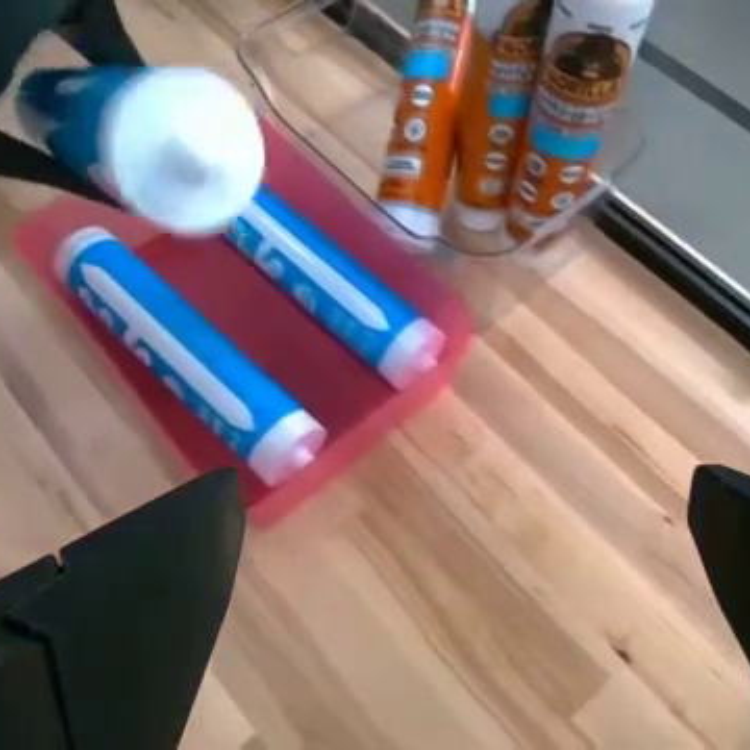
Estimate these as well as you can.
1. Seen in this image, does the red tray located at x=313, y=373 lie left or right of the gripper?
left
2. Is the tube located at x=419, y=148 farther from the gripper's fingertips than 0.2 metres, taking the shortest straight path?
yes
